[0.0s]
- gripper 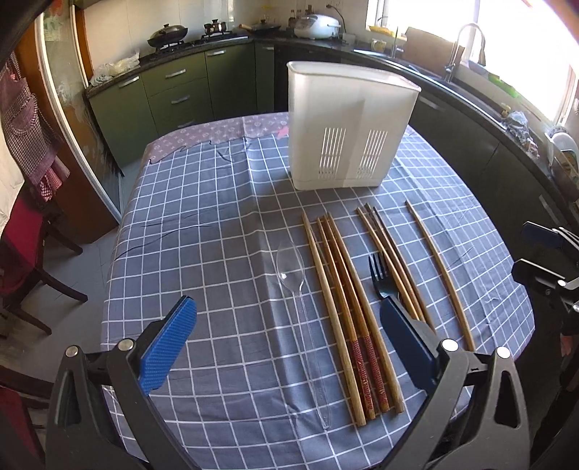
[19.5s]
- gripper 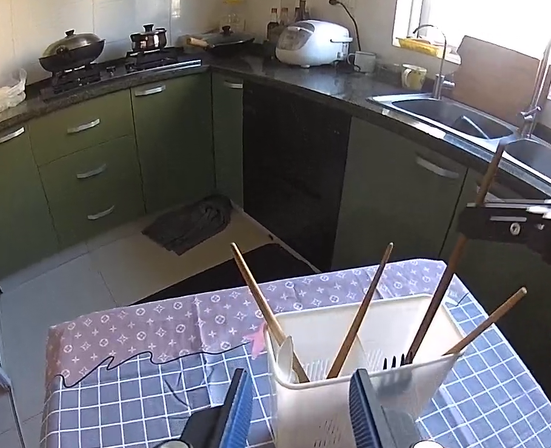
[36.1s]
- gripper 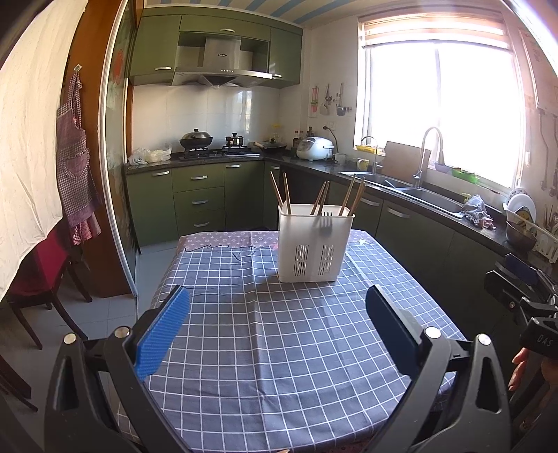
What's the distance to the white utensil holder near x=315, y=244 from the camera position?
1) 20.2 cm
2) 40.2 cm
2
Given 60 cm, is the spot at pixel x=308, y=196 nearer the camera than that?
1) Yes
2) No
2
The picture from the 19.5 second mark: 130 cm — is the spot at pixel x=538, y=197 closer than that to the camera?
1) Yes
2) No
1
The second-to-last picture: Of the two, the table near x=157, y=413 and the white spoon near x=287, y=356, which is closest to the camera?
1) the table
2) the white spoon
2
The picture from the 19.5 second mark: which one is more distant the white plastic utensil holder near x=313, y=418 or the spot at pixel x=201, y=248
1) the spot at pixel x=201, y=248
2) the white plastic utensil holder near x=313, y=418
1
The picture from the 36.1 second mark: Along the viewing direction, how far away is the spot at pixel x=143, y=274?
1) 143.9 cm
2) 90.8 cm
1
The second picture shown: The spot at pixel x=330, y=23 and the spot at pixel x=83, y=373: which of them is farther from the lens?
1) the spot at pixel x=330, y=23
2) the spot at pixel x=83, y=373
1
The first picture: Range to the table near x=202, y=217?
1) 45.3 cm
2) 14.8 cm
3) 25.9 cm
3
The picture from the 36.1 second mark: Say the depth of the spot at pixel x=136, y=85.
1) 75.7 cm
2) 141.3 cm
2
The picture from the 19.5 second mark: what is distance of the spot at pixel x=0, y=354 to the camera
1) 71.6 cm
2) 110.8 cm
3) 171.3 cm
2
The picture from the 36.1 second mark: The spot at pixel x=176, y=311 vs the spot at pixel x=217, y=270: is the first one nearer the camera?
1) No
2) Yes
2
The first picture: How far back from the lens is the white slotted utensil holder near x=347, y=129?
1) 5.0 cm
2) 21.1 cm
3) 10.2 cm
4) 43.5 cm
2
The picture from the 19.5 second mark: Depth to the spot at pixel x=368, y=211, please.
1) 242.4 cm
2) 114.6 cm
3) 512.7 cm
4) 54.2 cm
2
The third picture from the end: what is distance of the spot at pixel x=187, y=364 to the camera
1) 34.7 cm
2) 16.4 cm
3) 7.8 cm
2
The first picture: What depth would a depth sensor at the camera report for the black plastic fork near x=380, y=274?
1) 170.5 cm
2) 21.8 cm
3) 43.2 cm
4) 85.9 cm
2
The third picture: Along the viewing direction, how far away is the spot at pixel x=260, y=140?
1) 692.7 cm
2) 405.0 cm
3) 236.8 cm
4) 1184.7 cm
3
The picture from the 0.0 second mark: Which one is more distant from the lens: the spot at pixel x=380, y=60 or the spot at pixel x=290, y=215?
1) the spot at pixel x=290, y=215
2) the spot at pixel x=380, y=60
2
